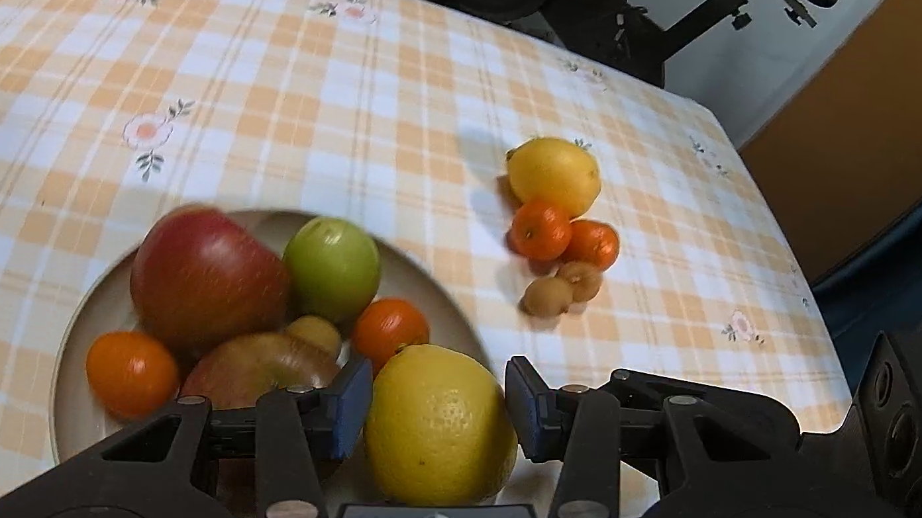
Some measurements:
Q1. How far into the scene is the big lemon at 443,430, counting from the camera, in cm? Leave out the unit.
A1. 13.9

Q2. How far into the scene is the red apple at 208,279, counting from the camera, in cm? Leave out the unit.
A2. 16.5

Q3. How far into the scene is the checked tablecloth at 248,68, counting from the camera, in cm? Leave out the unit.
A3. 31.6

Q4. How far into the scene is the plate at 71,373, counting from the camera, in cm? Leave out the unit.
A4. 15.3

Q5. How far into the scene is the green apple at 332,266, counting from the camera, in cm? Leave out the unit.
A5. 20.4

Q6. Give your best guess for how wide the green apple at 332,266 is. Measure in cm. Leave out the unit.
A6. 4.5

